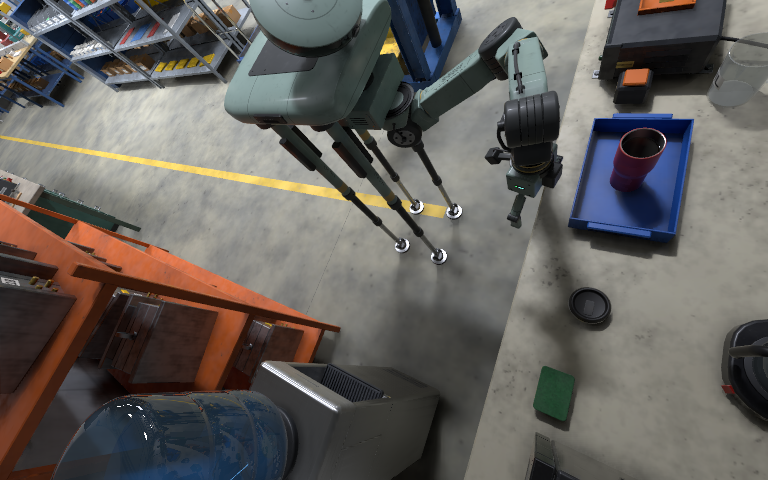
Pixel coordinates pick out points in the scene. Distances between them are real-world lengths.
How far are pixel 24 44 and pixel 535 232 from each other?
9.634m

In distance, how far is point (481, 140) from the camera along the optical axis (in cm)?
203.0

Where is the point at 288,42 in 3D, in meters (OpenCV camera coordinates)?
(-0.204, -0.422, 0.669)

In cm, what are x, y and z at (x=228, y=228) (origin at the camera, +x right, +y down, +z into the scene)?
(-138.6, -10.2, 278.8)

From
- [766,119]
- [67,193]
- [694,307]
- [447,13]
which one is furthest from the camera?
[67,193]

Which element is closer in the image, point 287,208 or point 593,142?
point 593,142

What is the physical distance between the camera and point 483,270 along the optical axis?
67.74 inches

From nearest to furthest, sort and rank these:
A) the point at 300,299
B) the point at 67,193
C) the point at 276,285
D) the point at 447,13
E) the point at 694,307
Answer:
the point at 694,307
the point at 300,299
the point at 276,285
the point at 447,13
the point at 67,193

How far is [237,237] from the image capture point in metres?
2.691

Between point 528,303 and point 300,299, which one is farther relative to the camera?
point 300,299

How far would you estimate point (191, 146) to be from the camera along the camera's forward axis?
11.906ft

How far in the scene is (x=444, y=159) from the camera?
2096mm

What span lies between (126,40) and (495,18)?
4.510 meters

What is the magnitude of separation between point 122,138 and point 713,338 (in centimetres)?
623.4

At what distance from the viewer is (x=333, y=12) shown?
26.47 inches

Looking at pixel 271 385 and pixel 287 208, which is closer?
pixel 271 385

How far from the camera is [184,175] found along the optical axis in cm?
345.3

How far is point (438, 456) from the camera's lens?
148.9 cm

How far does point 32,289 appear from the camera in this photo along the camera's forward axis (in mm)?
850

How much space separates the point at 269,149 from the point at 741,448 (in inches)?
126.28

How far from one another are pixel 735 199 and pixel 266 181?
2831 millimetres

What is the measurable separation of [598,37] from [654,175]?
0.517m

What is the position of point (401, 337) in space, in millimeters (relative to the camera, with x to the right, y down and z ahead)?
(99, 553, 1775)
